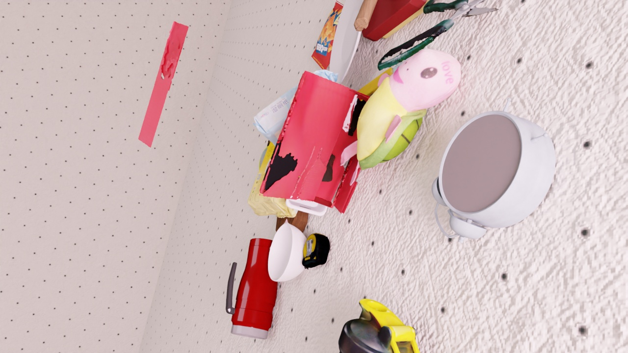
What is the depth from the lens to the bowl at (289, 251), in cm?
89.3
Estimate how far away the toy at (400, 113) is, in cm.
66.0
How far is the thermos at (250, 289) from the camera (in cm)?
95.6
